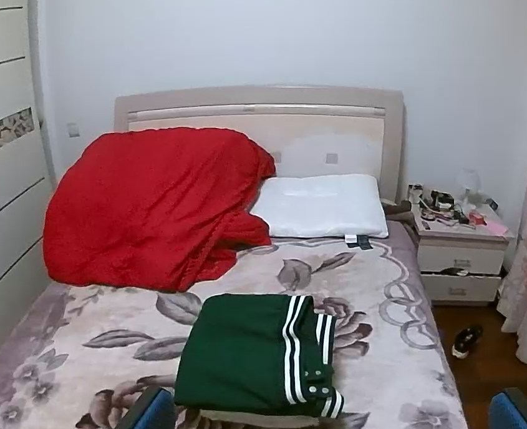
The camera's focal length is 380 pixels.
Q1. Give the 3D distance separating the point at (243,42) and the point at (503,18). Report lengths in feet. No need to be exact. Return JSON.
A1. {"value_ft": 4}

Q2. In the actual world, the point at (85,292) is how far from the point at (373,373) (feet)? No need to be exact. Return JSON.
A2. {"value_ft": 4}

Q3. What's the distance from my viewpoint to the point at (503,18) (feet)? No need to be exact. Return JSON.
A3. {"value_ft": 5}

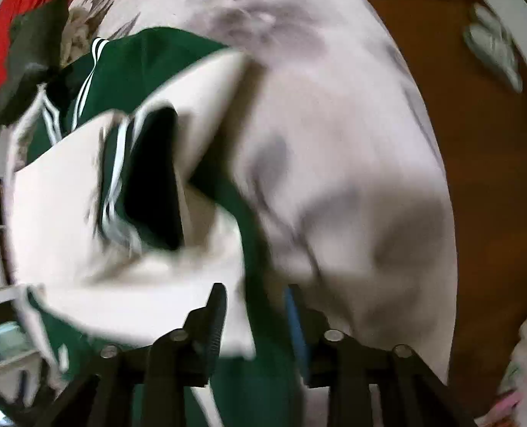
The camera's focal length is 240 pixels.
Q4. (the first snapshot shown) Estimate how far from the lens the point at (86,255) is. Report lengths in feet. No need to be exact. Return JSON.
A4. {"value_ft": 5}

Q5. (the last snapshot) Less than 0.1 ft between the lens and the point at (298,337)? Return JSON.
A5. {"value": false}

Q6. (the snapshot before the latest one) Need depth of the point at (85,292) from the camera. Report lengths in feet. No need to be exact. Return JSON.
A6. {"value_ft": 4}

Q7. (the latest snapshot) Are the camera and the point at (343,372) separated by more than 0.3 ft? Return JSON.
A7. {"value": false}

